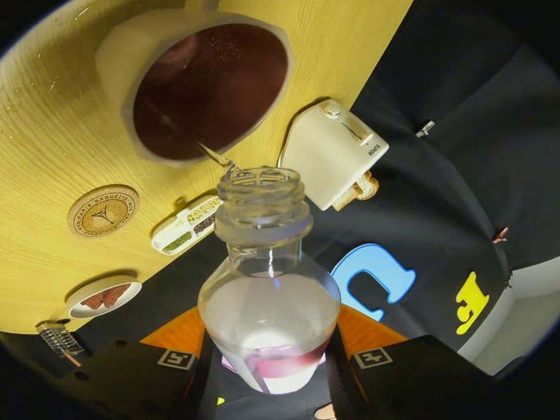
**please estimate depth for the spot at [341, 136]**
~33.8 cm.

**What distance separates the white toaster at [334, 153] from the camera?**
~34.6 cm.

**please estimate depth for the spot at [244, 123]**
~10.5 cm.

**I'd like the distance from the camera to the round cork coaster at [102, 211].**
~18.9 cm.

